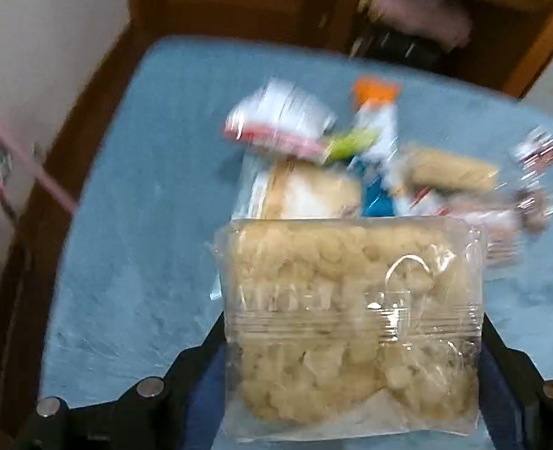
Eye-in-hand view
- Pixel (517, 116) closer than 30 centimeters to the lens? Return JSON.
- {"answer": false}
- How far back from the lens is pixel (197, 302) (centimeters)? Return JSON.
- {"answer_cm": 31.3}
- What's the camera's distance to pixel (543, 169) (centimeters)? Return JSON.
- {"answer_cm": 40.6}
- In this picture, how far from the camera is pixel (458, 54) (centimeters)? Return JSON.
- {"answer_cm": 100.9}
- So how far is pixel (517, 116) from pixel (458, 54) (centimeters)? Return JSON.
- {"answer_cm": 72.0}
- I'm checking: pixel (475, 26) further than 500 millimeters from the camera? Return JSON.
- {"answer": true}
